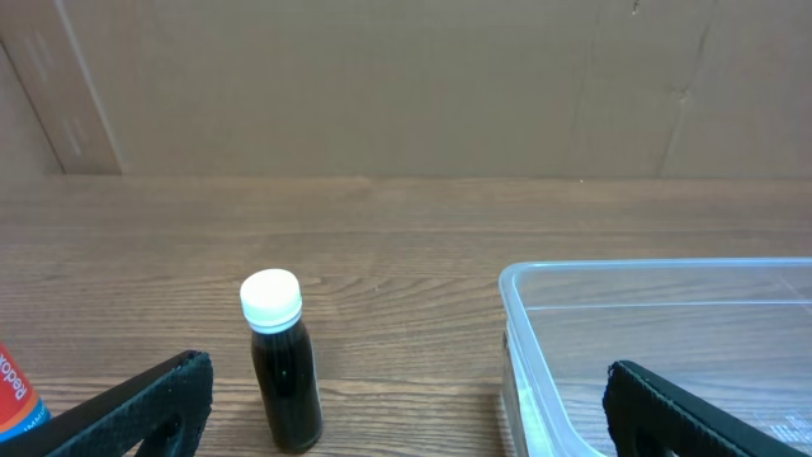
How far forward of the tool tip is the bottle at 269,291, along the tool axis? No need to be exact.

approximately 10 centimetres

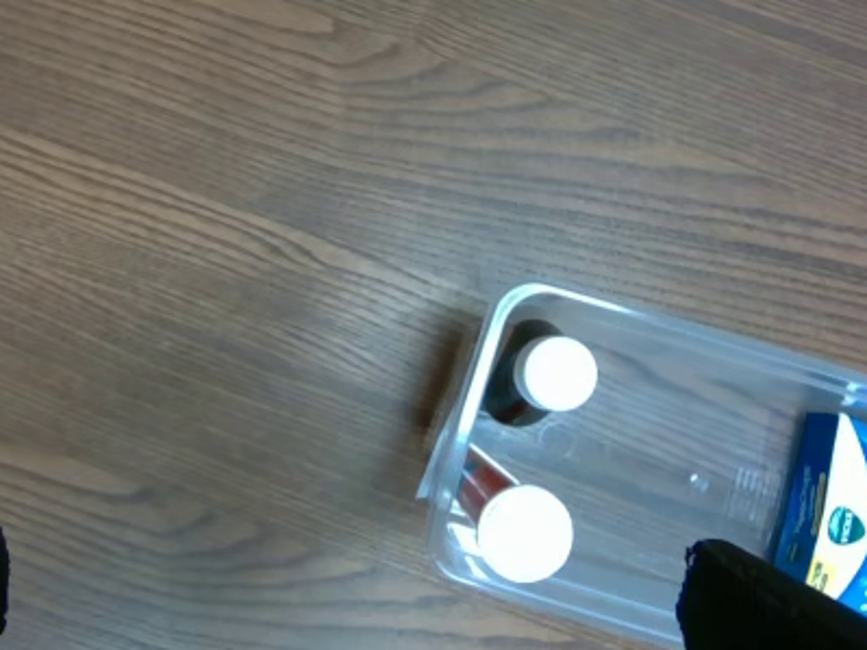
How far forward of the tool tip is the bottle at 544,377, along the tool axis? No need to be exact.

approximately 17 centimetres

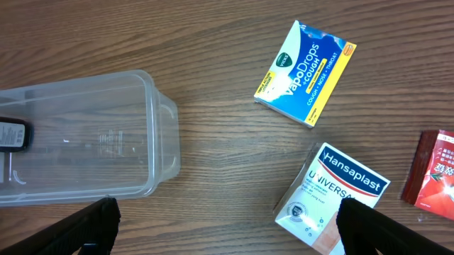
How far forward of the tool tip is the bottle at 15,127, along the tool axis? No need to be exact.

approximately 25 centimetres

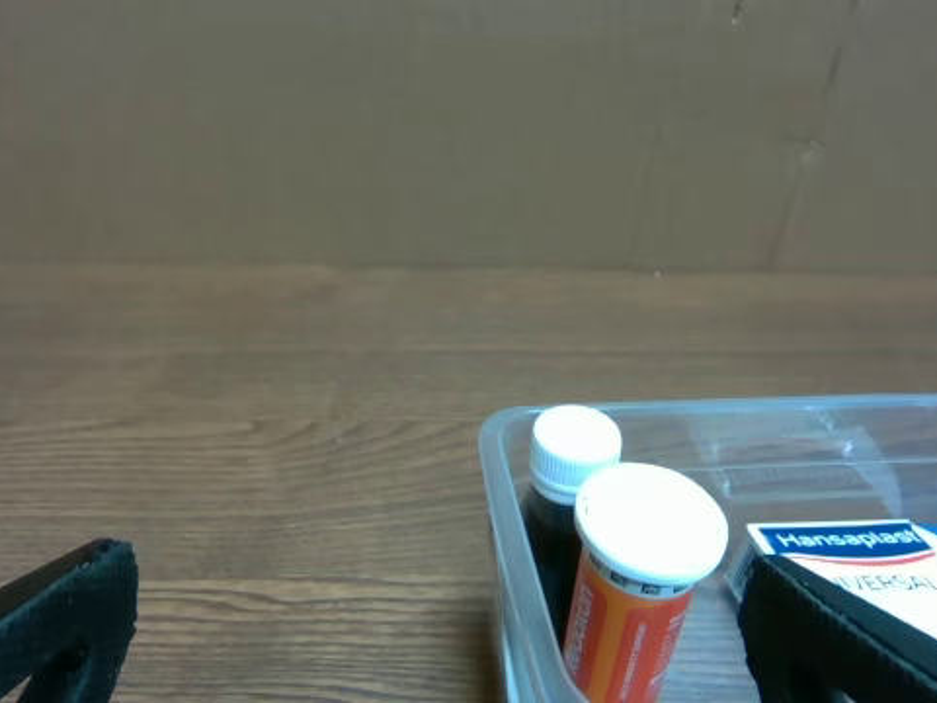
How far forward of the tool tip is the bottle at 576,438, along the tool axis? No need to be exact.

approximately 10 centimetres

